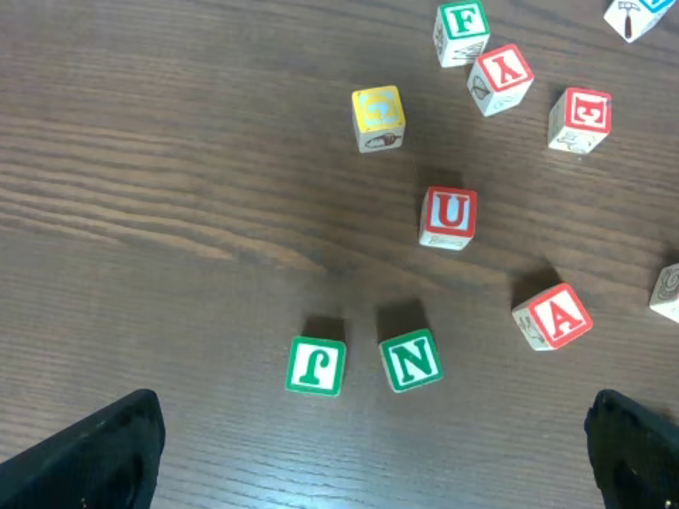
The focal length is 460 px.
From the viewpoint of this photo, point (x=657, y=255) is twenty-nine centimetres away.
Point (x=593, y=351) and point (x=476, y=484) sit about eleven centimetres from each other.
The estimated depth of point (x=509, y=463) from the camera is twenty-seven centimetres.
The z-distance from the camera to point (x=476, y=484) is twenty-seven centimetres.
The segment joining point (x=599, y=201) and point (x=519, y=349) has a length of twelve centimetres.
Point (x=593, y=351) sits twenty-eight centimetres from the camera.
Measured in 3D, the distance from point (x=509, y=463) to point (x=60, y=337) is twenty-nine centimetres.
In camera coordinates, point (x=60, y=337) has a depth of thirty centimetres.
